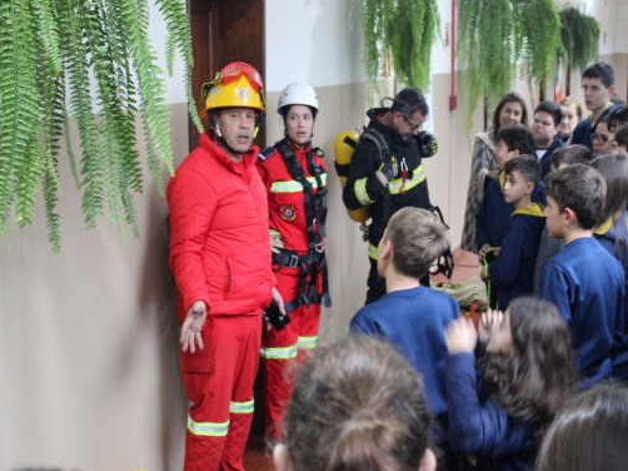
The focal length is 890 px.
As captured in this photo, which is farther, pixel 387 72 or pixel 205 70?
pixel 387 72

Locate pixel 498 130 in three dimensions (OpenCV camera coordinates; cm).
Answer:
(104, -59, 501)

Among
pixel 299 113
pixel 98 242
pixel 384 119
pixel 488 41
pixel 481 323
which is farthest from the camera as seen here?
pixel 488 41

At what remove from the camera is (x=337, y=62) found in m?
4.76

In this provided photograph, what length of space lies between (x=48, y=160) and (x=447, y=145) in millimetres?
5357

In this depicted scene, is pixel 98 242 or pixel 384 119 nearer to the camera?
pixel 98 242

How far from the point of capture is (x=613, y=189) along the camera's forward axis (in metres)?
3.02

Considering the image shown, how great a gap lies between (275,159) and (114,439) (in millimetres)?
1363

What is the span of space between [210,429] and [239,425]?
20 cm

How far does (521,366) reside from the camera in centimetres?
212

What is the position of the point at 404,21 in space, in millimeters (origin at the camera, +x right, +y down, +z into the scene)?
(494, -1162, 4869)

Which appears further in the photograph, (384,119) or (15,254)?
(384,119)

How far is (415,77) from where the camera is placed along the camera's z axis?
500cm

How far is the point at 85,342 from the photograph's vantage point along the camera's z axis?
2812 millimetres

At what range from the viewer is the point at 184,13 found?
1974 millimetres

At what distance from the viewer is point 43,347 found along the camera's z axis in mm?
2604

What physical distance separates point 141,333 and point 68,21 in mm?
1541

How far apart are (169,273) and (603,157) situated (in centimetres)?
161

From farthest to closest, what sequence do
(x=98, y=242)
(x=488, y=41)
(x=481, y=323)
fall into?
(x=488, y=41), (x=98, y=242), (x=481, y=323)

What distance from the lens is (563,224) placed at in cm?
285

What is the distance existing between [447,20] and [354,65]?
1.92m

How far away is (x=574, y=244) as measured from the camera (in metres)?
2.78

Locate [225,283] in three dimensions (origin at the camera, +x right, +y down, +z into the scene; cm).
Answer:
(-31, 17, 313)
